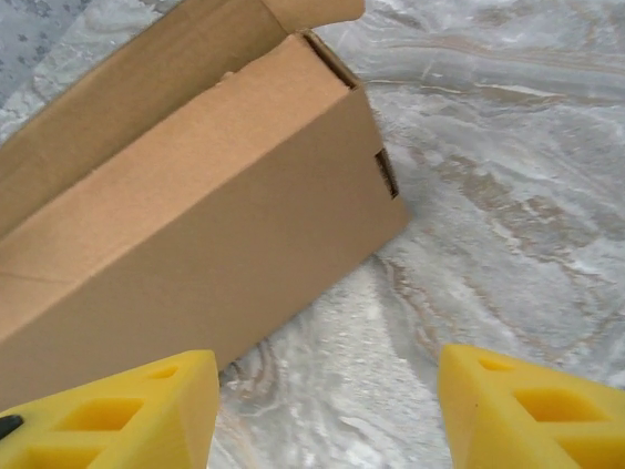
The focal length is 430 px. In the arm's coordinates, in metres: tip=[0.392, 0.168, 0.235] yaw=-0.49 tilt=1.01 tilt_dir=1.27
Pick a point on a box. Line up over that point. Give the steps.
Box: at (188, 236)
Where the gripper would land: (429, 427)
Error right in the image: about -0.082 m
Error up in the image: about 0.072 m
Image right, in the arm's axes = (cos(yaw), sin(yaw)) = (cos(-0.49), sin(-0.49)) = (0.882, -0.471)
Image up, in the arm's axes = (-sin(yaw), cos(yaw)) = (0.471, 0.882)
Move = error right * image right + error up * image up = -0.082 * (0.882, -0.471) + 0.072 * (0.471, 0.882) = (-0.038, 0.102) m
Target = tip + move = (0.392, 0.168) + (-0.038, 0.102) = (0.354, 0.270) m
Distance to move = sqrt((-0.038)^2 + 0.102^2) = 0.109 m
Lined up to begin with (within 0.02 m)? 0.109 >= 0.02, so no
